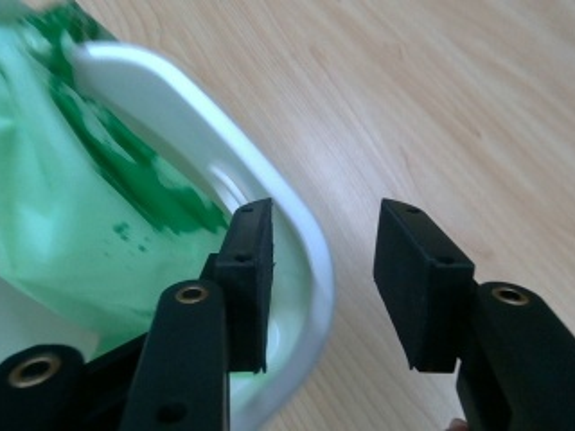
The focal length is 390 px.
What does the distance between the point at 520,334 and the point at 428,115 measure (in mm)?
269

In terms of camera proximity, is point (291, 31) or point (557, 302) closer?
point (557, 302)

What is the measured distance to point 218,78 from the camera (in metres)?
0.318

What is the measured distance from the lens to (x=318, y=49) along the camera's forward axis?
1.076 ft

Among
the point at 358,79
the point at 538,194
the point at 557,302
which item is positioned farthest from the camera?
the point at 358,79

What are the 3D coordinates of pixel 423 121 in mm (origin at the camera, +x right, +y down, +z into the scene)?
(104, -73, 300)

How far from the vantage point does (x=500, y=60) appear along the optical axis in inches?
12.69

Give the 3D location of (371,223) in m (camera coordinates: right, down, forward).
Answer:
(0.057, 0.006, 0.268)

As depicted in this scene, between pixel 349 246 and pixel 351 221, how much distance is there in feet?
0.060

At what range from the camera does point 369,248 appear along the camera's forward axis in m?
0.262

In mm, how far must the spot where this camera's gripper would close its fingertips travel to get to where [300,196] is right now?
166

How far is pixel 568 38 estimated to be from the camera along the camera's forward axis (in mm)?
331

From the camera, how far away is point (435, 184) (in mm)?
279

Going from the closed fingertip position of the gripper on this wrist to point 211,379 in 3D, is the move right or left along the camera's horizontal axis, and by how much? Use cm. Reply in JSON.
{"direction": "left", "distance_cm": 1.9}

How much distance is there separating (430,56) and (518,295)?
0.993ft

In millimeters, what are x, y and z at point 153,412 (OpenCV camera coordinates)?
(-16, 24, 48)

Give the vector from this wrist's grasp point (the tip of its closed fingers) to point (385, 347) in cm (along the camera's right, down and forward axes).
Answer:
(5.1, 7.4, 12.6)

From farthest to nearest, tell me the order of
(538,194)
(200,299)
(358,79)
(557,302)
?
(358,79) → (538,194) → (557,302) → (200,299)

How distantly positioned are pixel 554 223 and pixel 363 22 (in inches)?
8.73

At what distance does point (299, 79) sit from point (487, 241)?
187 millimetres

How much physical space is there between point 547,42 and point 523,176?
0.138 meters

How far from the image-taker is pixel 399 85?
1.027 feet

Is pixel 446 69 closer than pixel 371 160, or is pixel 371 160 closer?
pixel 371 160

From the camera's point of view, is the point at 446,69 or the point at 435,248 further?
the point at 446,69

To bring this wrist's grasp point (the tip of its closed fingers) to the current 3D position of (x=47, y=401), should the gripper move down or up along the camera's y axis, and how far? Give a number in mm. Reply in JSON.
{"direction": "down", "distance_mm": 18}

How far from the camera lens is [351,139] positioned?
0.294 m

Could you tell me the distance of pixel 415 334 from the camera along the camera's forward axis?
0.269ft
